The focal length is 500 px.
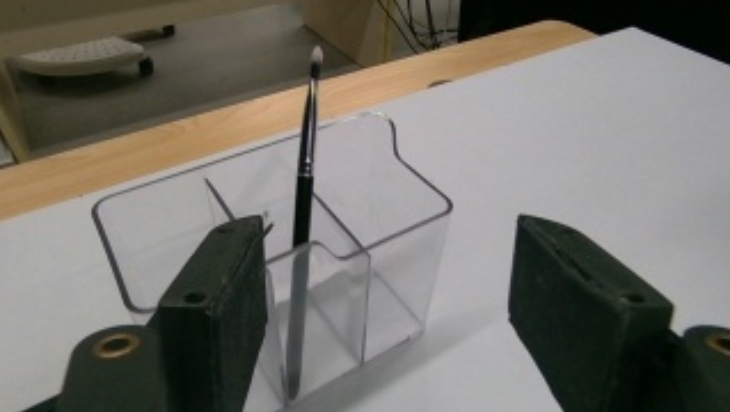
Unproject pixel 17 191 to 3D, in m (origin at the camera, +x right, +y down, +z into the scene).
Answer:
(-0.263, -0.012, 0.358)

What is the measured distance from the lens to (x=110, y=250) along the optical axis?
0.522 feet

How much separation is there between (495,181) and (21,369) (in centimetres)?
30.8

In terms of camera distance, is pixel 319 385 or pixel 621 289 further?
pixel 319 385

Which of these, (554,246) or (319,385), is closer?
(554,246)

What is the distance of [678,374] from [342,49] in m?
1.981

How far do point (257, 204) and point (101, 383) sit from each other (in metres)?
0.162

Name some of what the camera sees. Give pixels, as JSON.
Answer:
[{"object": "clear organizer", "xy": [275, 259]}]

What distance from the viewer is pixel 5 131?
47.31 inches

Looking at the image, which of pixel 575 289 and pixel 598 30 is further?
pixel 598 30

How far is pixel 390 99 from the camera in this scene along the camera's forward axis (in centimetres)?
48.4

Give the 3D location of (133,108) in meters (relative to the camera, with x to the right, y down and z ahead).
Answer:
(-0.747, -0.315, 1.565)

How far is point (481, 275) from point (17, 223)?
29.4cm

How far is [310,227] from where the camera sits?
8.19 inches

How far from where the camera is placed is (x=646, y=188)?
36.2 centimetres

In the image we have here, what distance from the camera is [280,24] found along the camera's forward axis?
212.6 centimetres

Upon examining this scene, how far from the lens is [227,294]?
73 millimetres

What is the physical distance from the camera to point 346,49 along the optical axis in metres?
1.911
